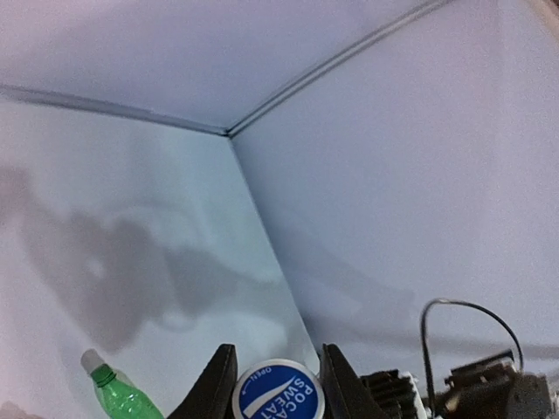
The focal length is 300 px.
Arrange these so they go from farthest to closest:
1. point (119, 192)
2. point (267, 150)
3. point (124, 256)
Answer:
point (267, 150) → point (119, 192) → point (124, 256)

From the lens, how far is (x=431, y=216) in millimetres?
633

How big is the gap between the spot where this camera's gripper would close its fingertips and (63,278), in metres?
0.378

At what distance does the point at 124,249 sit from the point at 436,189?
0.655 m

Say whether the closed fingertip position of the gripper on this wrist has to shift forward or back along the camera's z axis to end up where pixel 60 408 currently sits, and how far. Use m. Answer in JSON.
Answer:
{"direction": "forward", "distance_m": 0.145}

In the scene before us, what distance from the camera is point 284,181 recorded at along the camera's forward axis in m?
0.818

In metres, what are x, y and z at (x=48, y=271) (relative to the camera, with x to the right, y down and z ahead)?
(-0.308, 0.088, 0.312)

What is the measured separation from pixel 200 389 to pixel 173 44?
0.560m

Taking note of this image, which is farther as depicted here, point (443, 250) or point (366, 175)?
point (366, 175)

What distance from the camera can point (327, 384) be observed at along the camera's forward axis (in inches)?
3.17

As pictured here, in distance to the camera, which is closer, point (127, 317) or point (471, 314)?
point (127, 317)

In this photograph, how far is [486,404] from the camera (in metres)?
0.145

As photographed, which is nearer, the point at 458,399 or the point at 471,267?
the point at 458,399

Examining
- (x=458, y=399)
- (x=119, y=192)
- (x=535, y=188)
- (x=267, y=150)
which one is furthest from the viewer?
(x=267, y=150)

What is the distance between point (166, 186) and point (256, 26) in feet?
1.206

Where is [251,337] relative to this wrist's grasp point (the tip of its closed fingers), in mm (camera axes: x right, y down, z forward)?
(-54, 220, 480)

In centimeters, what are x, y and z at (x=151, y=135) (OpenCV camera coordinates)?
(-26.9, -14.9, 58.7)

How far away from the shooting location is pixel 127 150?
0.514 metres

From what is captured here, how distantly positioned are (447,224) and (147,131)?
70.3 centimetres

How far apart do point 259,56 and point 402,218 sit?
1.647 feet

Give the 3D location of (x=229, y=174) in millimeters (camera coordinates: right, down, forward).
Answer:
(-125, -81, 765)

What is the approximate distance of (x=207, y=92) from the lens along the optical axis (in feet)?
2.196

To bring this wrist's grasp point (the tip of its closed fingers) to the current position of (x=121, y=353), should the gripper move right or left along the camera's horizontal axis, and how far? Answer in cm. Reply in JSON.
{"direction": "left", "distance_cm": 22.1}

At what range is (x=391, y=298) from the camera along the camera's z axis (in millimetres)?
681

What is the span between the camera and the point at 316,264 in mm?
777

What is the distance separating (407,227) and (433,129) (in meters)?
0.242

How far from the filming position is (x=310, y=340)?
0.740 meters
